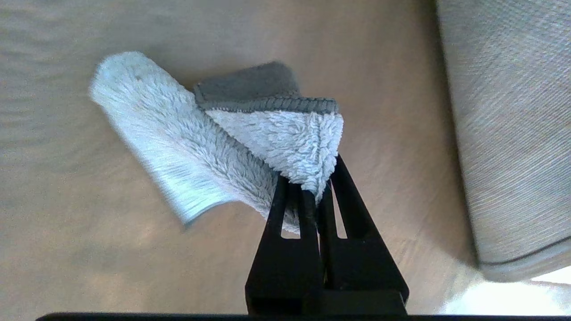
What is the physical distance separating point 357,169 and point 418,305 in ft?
1.028

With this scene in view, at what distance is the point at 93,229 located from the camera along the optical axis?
0.825ft

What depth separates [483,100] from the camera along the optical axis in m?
0.301

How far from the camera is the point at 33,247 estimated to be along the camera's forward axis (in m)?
0.237

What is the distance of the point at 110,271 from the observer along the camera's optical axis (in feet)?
0.885

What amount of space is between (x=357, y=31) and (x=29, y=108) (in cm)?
27.7

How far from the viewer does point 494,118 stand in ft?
0.989

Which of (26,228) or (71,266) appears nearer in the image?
(26,228)

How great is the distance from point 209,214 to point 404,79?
0.253 metres

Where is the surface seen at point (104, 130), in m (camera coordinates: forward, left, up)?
(0.229, 0.143, 0.028)

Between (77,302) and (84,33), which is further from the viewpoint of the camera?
(77,302)

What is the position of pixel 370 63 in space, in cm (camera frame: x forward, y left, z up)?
(29.7, -8.7, 10.6)

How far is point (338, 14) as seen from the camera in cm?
26.7

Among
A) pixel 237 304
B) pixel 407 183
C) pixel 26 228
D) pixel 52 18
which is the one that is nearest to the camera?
pixel 52 18

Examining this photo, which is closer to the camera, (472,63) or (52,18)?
(52,18)

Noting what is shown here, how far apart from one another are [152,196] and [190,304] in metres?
0.136

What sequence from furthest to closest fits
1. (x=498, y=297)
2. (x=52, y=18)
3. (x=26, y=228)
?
(x=498, y=297)
(x=26, y=228)
(x=52, y=18)

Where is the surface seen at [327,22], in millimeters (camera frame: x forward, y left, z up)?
(265, -39, 131)

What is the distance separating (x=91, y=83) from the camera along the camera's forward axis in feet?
0.706

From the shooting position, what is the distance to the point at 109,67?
204 mm

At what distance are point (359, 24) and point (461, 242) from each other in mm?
395

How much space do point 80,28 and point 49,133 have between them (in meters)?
0.080

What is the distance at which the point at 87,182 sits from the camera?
0.237 m
